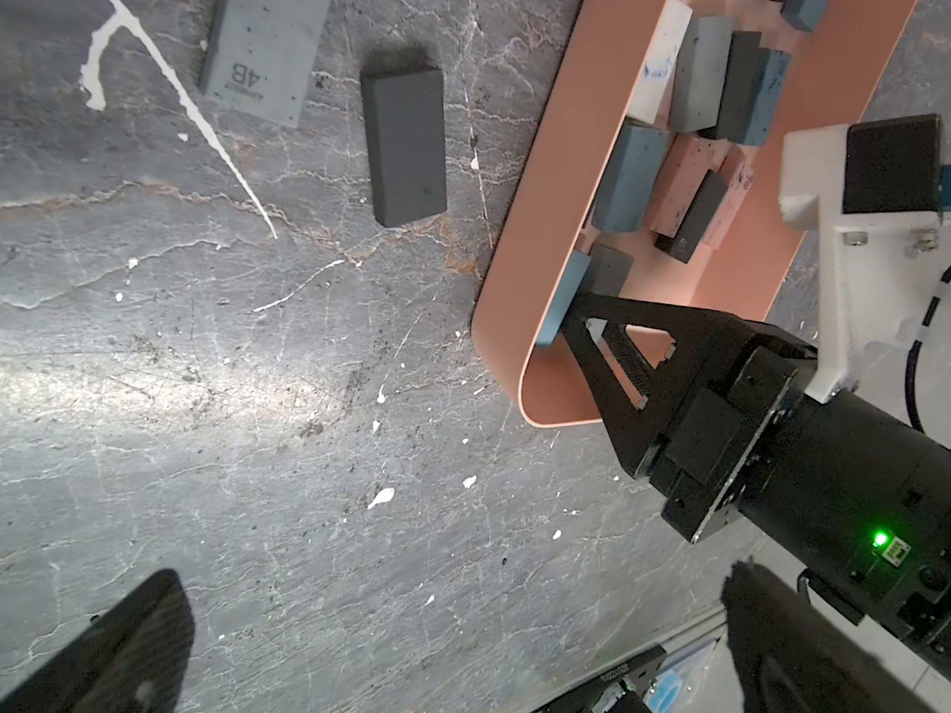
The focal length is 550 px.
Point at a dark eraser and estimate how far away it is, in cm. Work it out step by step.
Position in the image: (405, 145)
Endpoints: (367, 150), (444, 144)
Apparent size = √((444 − 367)² + (150 − 144)²) = 77 px
Real size ≈ 2.6 cm
Distance from the camera = focal length × real size ÷ apparent size = 550 × 2.6 ÷ 77 = 18.6 cm
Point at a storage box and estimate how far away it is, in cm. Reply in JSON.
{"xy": [586, 104], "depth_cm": 19.2}
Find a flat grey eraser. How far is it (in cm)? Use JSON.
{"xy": [272, 6], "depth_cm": 13.6}
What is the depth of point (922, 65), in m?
0.41
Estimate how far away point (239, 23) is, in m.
0.13
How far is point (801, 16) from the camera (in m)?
0.27
